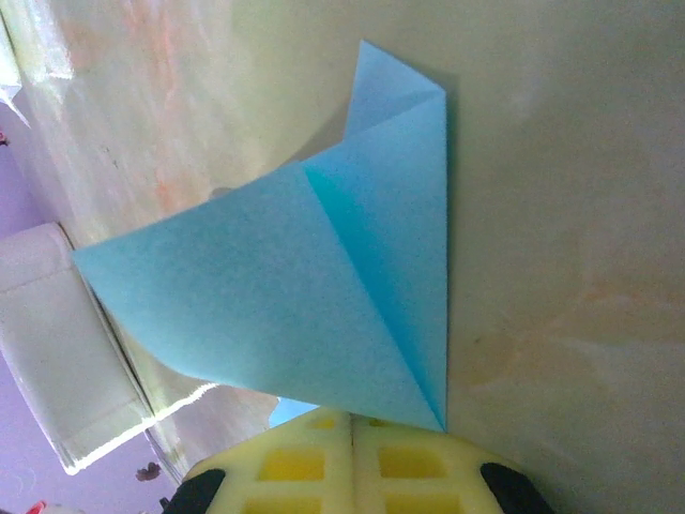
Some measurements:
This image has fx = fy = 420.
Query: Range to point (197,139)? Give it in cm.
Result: roughly 10.4 centimeters
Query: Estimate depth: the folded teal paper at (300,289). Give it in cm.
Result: roughly 6.8 centimeters
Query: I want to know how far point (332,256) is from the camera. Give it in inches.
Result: roughly 2.6 inches
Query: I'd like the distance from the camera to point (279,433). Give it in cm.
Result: roughly 7.5 centimeters
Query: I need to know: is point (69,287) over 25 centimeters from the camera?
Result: yes
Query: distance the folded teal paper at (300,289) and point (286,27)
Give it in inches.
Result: roughly 1.6 inches
